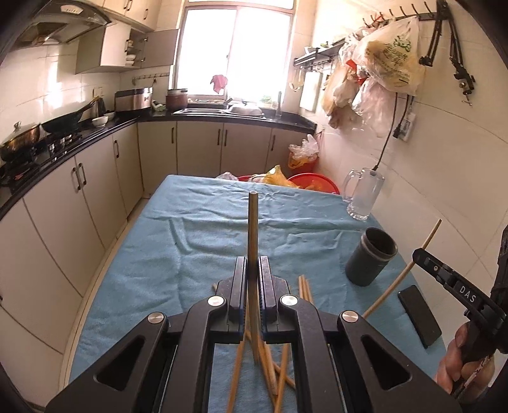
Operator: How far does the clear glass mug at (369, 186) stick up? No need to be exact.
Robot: 15 centimeters
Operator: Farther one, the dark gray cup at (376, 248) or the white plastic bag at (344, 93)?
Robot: The white plastic bag
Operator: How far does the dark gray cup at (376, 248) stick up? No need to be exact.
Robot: 10 centimeters
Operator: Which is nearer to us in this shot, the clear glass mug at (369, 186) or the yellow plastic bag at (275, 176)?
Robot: The clear glass mug
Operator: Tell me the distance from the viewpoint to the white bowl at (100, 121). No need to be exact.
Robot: 97 centimeters
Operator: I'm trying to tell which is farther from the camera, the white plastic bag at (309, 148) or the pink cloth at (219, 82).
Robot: The pink cloth
